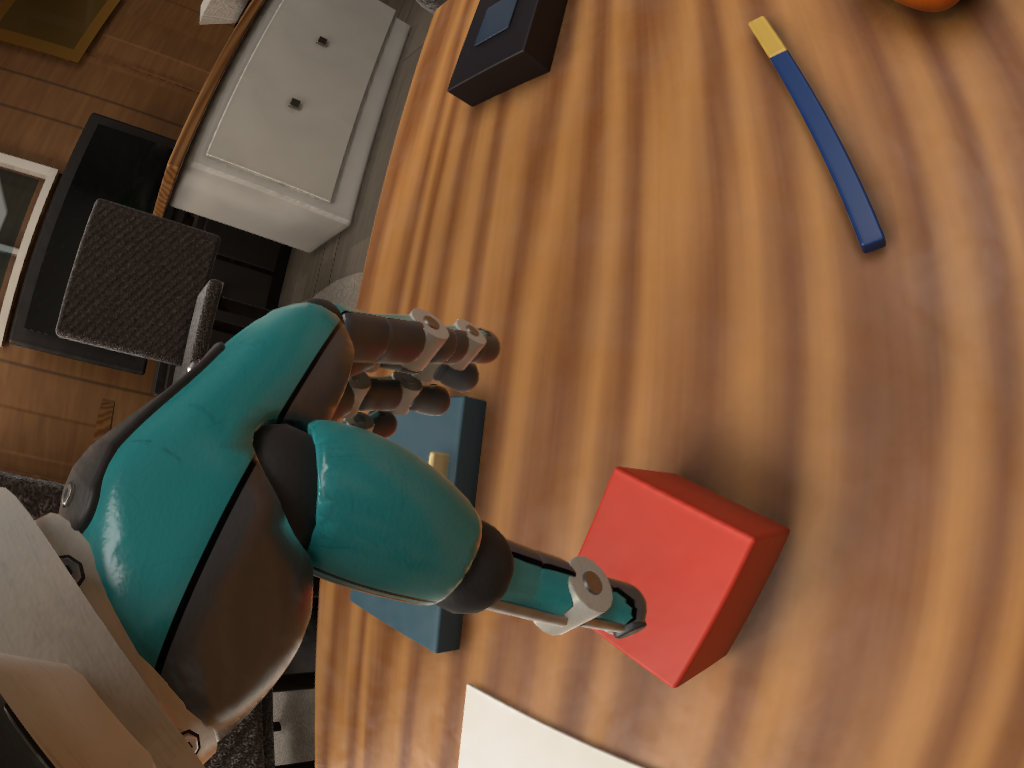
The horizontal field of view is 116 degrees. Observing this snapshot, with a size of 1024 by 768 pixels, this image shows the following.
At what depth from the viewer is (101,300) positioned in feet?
4.034

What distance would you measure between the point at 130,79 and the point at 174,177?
163.7 cm

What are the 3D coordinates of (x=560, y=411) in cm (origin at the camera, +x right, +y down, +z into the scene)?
(2.9, 1.7, 30.4)

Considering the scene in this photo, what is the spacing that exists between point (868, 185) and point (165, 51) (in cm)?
357.4

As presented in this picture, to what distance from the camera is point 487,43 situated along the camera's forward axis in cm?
40.6

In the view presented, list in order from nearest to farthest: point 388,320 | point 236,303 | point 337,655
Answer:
point 388,320, point 337,655, point 236,303

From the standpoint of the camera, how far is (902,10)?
170mm

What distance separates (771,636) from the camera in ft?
0.611

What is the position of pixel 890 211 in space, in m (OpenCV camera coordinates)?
(0.176, -0.080, 0.180)

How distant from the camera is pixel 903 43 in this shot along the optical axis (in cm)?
17.2

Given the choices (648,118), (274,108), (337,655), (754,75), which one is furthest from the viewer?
(274,108)

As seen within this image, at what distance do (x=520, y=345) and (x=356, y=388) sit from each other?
0.227 meters

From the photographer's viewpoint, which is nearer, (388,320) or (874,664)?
(388,320)

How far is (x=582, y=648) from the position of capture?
0.255 m

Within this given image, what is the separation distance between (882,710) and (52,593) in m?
0.252

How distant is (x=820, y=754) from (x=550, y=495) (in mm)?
208

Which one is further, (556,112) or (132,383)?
(132,383)

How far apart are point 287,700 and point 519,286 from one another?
1978 millimetres

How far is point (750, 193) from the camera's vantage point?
237 mm

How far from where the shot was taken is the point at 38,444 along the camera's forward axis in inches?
67.97

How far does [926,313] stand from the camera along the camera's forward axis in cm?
16.4

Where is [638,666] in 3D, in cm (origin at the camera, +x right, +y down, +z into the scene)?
(6.6, 14.6, 22.9)

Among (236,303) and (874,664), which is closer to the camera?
(874,664)
